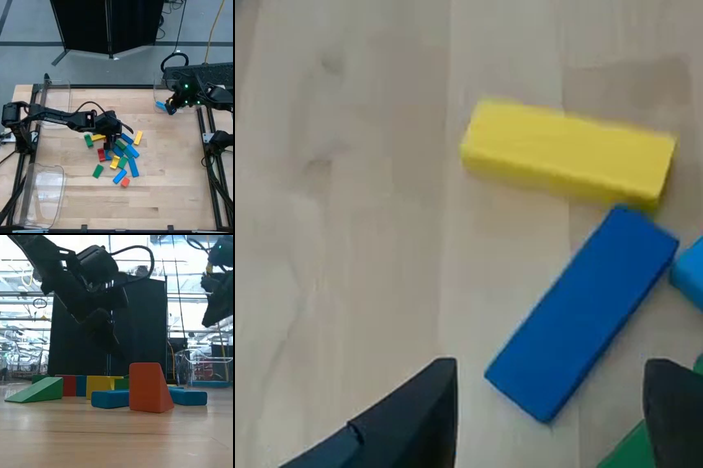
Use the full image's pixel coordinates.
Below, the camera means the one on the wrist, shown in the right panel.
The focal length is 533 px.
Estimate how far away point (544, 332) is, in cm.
16.5
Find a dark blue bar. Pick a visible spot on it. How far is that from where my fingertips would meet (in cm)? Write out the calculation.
Where the fingertips would meet: pixel (550, 392), depth: about 11.0 cm
Dark blue bar: pixel (583, 315), depth: about 16.5 cm
Ahead = object depth - fingertip depth = 16.5 - 11.0 = 5.5 cm
Right of the fingertips: about 1.5 cm
Down from the fingertips: about -1.4 cm
Total distance = sqrt(ahead^2 + right^2 + down^2) = sqrt(5.5^2 + 1.5^2 + (-1.4)^2) = 5.9 cm
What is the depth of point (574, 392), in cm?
16.7
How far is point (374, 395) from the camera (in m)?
0.180
